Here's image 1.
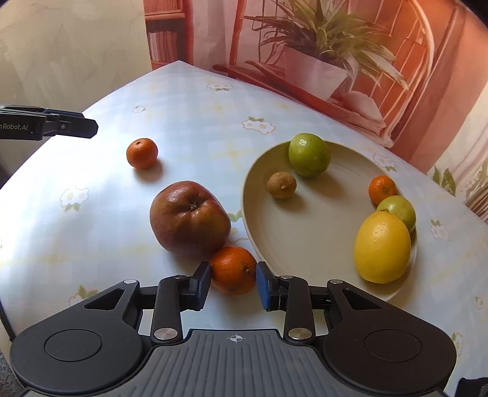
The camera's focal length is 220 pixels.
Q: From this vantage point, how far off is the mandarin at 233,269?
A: 14.1 cm
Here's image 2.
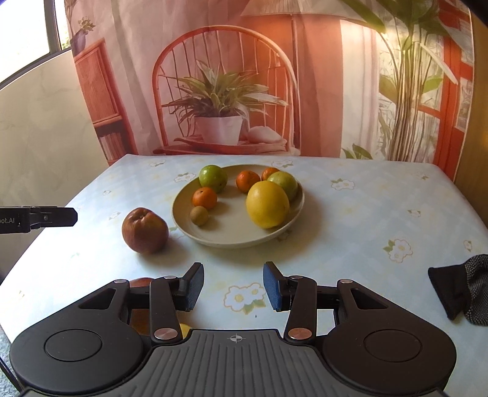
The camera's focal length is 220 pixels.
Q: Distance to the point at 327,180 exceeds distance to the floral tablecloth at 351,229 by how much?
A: 9.9 cm
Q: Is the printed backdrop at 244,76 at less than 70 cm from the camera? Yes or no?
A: yes
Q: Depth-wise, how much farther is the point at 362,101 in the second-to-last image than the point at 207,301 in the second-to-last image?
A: 17.8 cm
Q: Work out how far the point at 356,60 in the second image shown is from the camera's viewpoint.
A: 37.2 cm
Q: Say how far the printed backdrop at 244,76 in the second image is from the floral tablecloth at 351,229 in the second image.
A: 42.5 cm
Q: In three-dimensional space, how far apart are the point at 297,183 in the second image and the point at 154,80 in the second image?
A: 51.3 cm
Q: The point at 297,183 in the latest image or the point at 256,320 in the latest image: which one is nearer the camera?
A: the point at 256,320 in the latest image
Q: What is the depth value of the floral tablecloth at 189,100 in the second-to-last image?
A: 33.6 cm
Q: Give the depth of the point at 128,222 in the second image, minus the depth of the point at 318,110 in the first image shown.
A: -15.2 cm
